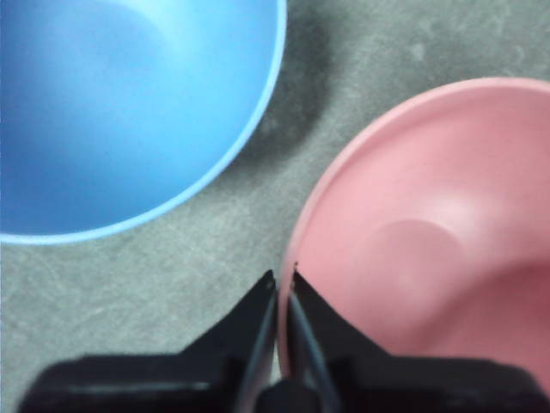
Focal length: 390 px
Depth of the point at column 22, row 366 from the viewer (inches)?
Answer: 7.0 inches
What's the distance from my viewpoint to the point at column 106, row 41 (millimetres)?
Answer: 181 millimetres
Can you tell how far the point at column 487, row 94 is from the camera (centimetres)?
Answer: 12.7 centimetres
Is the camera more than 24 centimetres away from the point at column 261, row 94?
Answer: No
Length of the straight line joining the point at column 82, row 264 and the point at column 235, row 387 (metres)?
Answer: 0.145 metres
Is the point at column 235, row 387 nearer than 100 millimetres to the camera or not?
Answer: Yes
